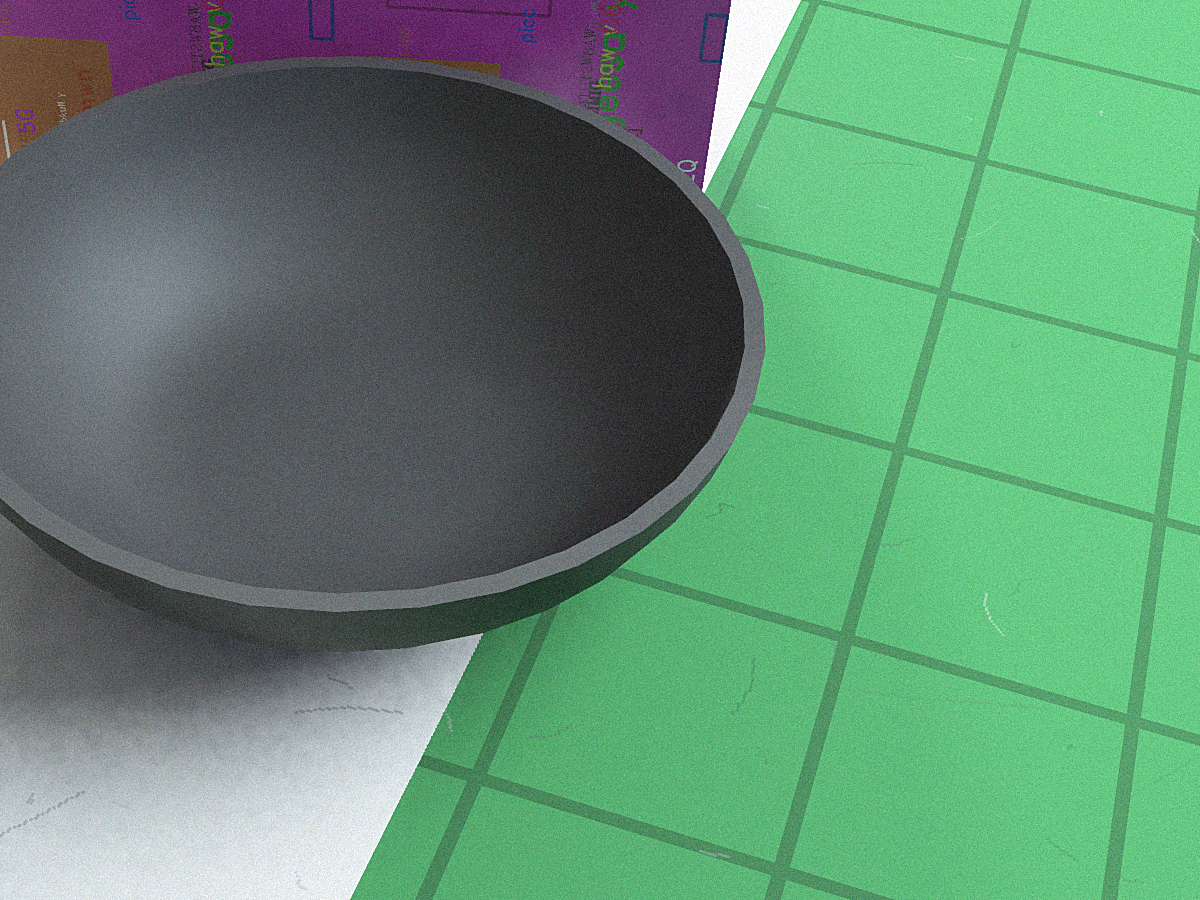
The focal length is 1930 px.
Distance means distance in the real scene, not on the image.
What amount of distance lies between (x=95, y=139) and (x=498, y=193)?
66mm

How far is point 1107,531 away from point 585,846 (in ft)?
0.346

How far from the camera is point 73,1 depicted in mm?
321

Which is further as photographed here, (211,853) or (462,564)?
(462,564)

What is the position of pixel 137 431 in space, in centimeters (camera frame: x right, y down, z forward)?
(-7.2, -0.3, 30.0)

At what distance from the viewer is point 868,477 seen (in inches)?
12.36

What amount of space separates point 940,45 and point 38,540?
236 millimetres

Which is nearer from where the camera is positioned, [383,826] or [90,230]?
[383,826]

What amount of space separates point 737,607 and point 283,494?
7.1 centimetres

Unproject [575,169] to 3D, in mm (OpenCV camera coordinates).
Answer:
(-4, -46, 320)

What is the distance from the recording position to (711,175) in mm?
368

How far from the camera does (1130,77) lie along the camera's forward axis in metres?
0.405

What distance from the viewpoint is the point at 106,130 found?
30.7 centimetres

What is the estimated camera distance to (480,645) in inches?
11.11

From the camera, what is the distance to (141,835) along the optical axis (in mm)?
254

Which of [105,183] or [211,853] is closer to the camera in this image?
[211,853]

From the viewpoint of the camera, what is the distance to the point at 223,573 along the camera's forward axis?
28.2cm
